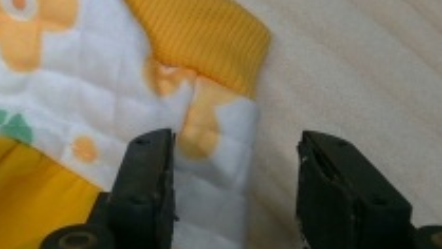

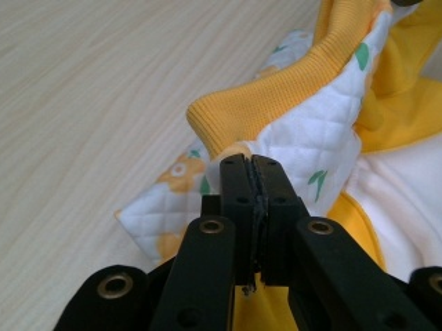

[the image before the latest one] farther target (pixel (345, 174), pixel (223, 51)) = Pixel (223, 51).
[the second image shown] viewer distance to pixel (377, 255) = 17.0 centimeters.
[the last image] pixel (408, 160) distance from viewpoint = 20.1 centimeters.
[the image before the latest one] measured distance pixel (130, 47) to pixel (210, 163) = 3.2 centimeters.
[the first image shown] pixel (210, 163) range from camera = 10.4 centimeters.
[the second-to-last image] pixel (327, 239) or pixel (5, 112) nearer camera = Pixel (327, 239).
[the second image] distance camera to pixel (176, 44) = 25.6 centimeters.
